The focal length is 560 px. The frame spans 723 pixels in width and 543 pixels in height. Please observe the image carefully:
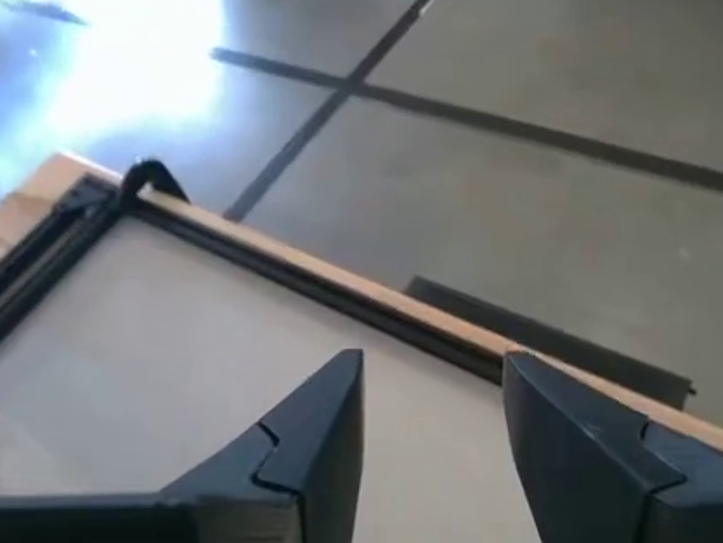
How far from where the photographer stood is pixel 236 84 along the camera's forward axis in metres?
2.303

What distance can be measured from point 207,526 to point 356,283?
1.706ft

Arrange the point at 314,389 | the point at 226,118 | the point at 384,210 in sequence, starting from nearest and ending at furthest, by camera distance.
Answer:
the point at 314,389, the point at 384,210, the point at 226,118

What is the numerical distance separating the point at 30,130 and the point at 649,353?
2418 millimetres

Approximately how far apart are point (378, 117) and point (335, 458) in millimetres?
2015

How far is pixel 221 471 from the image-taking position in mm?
62

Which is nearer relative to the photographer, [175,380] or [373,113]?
[175,380]

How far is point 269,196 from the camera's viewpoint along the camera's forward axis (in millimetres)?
1883

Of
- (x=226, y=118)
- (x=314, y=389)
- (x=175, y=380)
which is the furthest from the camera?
(x=226, y=118)

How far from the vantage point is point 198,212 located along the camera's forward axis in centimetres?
64.7

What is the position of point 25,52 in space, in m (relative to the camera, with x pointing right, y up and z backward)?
(-1.585, 1.031, -2.743)

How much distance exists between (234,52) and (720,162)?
6.216 ft

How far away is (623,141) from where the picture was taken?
1665 mm

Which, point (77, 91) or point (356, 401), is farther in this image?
point (77, 91)

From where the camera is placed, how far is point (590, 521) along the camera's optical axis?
70 millimetres

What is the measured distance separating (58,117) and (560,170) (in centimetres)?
200.9

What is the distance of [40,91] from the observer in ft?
8.304

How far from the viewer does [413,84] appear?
206.5 cm

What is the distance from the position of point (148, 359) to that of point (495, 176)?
137.2cm

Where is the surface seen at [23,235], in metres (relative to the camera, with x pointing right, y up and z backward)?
(-0.407, 0.044, -0.699)

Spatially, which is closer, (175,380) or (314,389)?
(314,389)

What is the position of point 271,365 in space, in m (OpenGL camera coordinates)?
(-0.082, -0.086, -0.524)

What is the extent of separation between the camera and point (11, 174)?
2213 millimetres
